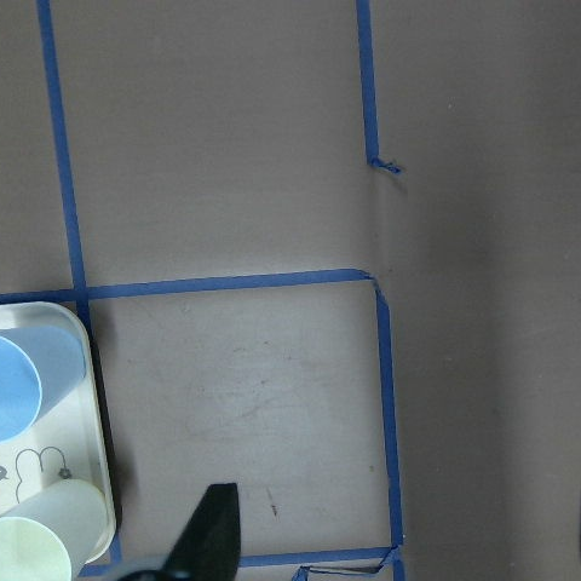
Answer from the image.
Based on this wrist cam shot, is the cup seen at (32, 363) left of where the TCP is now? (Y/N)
Y

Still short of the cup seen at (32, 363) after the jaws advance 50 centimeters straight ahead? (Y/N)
N

